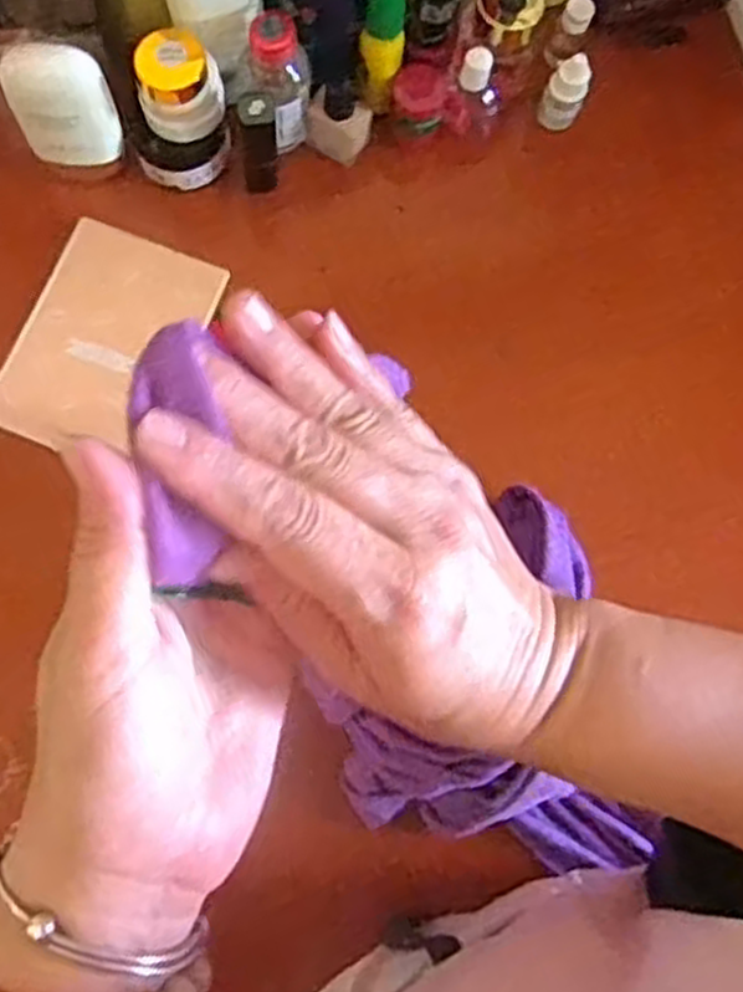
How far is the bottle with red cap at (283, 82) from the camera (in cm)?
49.9
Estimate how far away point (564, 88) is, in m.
0.514
